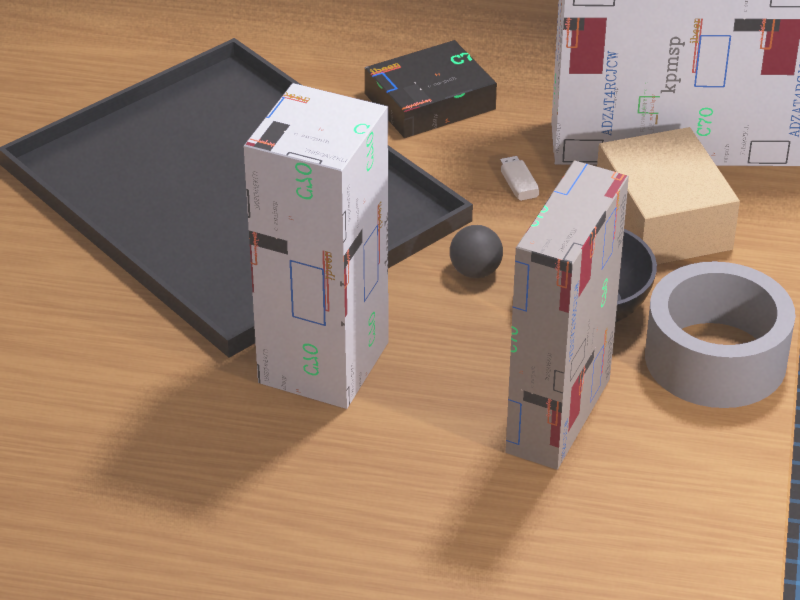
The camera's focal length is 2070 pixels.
Of the spot at 725,598 and the ball at 476,251, which one is farther from the camera? The ball at 476,251.
Of the spot at 273,55 and the spot at 46,409, which one is farther from the camera? The spot at 273,55.
Of the spot at 677,48 and the spot at 526,282, which one is farther from the camera? The spot at 677,48.
So how far away from us is the box at 673,194 in this picture? 154 centimetres.
Compute the depth of the spot at 83,228 in camera coordinates. 157 centimetres.
